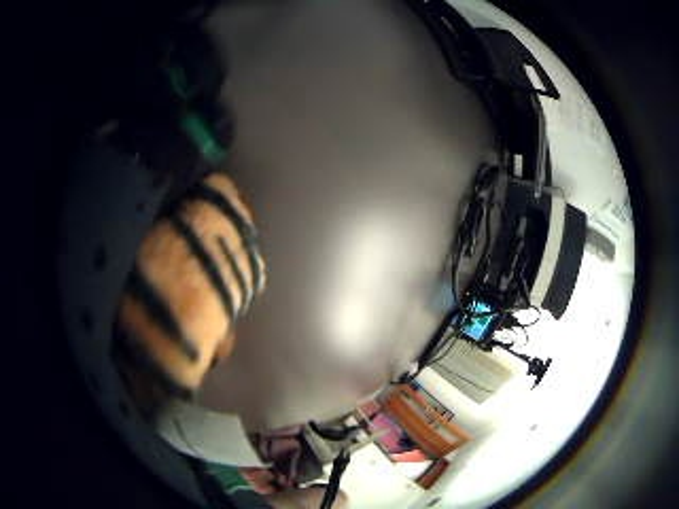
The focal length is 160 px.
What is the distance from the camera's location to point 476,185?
16.3cm

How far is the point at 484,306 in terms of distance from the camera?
0.255 m
